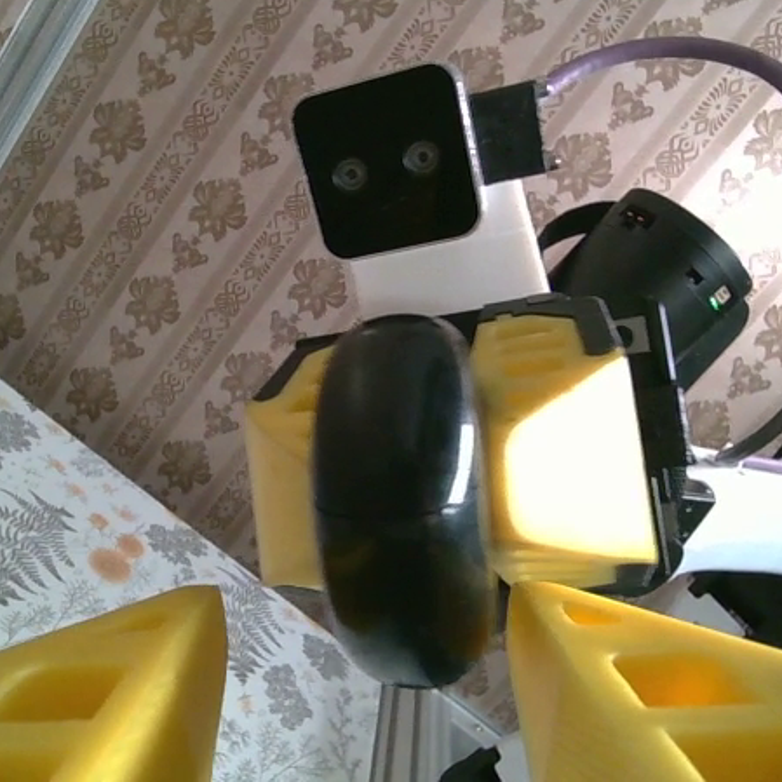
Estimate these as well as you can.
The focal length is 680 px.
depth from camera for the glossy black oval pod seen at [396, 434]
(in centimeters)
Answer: about 7.7cm
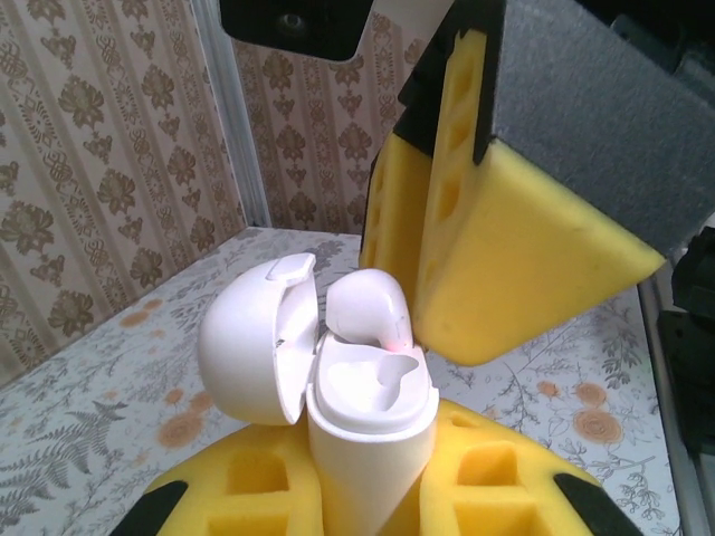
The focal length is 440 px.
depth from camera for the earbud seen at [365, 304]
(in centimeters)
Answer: about 8.2cm
